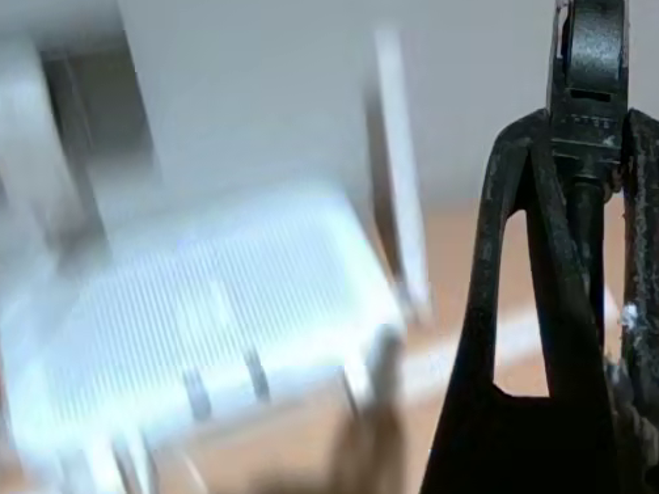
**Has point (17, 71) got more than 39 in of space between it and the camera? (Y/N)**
N

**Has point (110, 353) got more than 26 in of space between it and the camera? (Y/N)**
N

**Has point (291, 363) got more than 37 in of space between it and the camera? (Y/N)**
N

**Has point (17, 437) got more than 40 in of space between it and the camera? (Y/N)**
N

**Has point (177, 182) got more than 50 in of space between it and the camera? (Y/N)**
N

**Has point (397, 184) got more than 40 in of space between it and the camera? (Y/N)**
N

